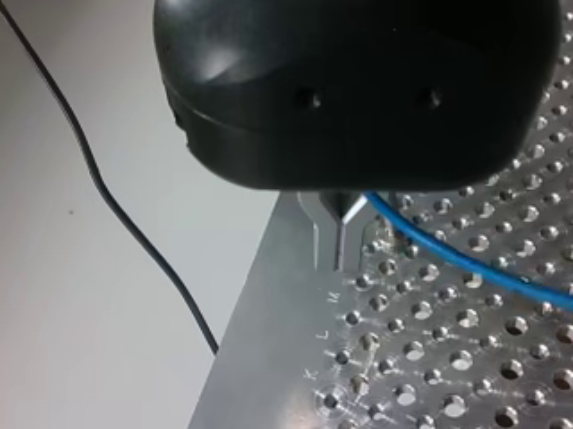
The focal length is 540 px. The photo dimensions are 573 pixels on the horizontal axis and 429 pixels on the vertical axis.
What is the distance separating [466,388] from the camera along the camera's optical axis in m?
0.224

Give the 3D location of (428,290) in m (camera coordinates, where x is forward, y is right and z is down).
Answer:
(0.254, 0.067, 0.036)

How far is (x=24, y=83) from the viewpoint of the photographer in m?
1.797

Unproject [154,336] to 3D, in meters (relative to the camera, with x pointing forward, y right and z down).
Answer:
(1.094, -0.264, 0.247)

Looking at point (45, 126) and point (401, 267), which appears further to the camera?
point (45, 126)

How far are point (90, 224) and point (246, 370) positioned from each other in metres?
1.172

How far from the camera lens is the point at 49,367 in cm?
112.1

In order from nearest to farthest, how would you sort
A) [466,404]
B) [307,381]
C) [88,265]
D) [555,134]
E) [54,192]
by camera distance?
[466,404]
[307,381]
[555,134]
[88,265]
[54,192]

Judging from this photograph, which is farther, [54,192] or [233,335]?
[54,192]

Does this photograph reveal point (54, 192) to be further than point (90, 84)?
No

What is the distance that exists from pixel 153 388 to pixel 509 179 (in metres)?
0.905

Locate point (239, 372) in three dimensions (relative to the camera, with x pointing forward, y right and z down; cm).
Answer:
(25.6, -2.2, 7.5)

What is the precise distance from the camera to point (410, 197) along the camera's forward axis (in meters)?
0.288

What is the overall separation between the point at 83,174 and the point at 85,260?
0.288 metres

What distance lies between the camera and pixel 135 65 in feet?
5.577

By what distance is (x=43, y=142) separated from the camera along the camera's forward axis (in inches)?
62.34

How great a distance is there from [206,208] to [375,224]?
1.020 meters

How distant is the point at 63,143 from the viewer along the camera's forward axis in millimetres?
1554

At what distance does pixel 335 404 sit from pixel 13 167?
5.094 ft

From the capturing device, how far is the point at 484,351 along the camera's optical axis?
230 millimetres

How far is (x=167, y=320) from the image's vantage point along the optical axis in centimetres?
110.7

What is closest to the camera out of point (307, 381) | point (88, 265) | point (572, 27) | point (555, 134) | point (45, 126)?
point (307, 381)

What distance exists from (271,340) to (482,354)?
0.097m
